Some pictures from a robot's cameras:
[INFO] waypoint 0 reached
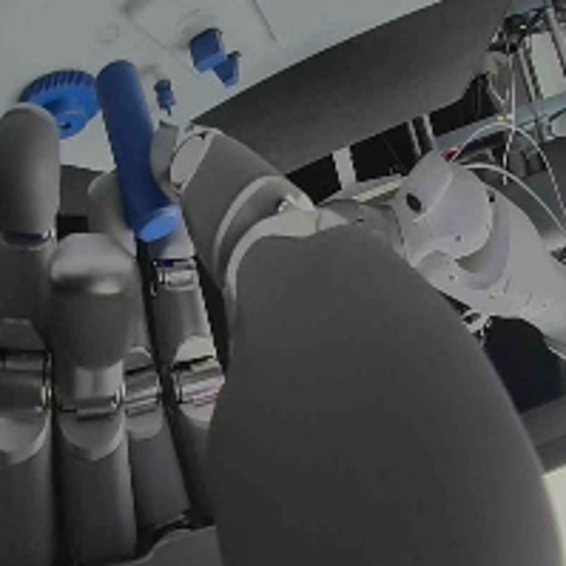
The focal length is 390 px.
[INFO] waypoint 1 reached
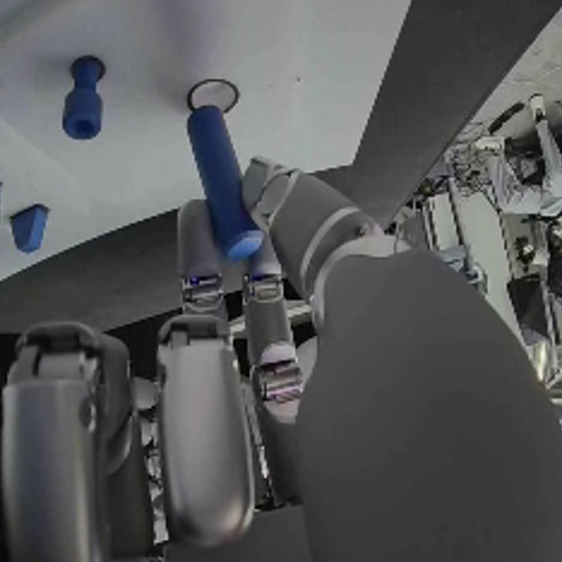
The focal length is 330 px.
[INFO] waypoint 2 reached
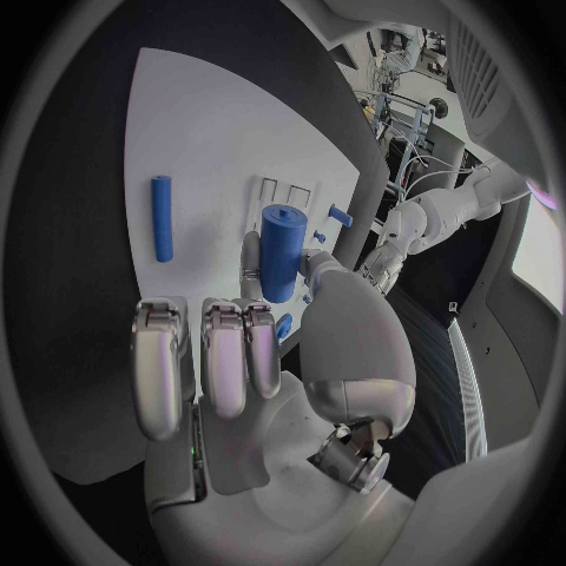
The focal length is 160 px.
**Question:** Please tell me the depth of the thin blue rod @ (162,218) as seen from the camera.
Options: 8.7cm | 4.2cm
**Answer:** 8.7cm

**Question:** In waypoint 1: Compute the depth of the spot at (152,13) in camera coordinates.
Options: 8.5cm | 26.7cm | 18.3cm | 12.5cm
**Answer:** 8.5cm

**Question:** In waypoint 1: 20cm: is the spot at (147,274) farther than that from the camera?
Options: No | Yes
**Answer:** Yes

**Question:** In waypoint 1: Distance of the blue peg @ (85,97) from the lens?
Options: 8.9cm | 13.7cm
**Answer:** 8.9cm

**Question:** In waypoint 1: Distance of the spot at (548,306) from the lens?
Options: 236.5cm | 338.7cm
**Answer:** 236.5cm

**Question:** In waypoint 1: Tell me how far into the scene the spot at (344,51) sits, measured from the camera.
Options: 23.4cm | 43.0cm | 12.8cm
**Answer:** 12.8cm

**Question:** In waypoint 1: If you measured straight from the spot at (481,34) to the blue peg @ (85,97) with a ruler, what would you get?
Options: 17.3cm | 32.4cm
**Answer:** 17.3cm

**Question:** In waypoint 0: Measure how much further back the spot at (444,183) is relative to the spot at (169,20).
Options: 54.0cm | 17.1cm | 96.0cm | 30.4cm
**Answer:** 17.1cm

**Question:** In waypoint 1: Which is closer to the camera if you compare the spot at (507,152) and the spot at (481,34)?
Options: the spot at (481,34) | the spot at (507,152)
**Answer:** the spot at (481,34)

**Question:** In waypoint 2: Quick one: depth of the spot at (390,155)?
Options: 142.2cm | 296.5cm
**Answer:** 142.2cm

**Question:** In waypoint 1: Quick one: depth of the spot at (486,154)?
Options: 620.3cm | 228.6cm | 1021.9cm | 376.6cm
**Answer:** 228.6cm

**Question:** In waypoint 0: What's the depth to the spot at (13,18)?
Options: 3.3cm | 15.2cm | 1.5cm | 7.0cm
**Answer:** 15.2cm

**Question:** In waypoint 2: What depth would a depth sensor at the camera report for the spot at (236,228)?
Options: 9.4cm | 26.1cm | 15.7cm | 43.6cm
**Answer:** 15.7cm

